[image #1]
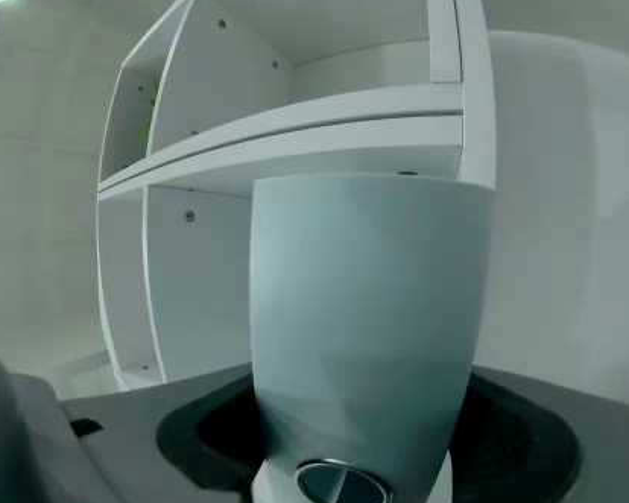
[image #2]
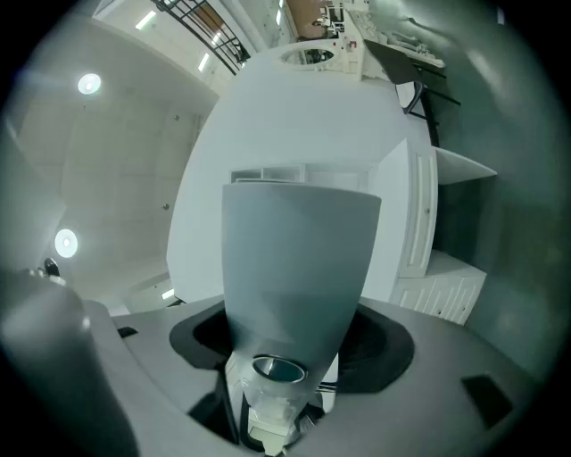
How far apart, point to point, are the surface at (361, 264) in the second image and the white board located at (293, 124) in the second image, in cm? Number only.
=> 138
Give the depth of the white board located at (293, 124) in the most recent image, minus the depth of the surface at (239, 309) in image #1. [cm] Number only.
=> 67
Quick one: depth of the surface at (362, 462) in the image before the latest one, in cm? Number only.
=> 5
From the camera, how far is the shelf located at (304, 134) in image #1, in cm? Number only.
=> 12
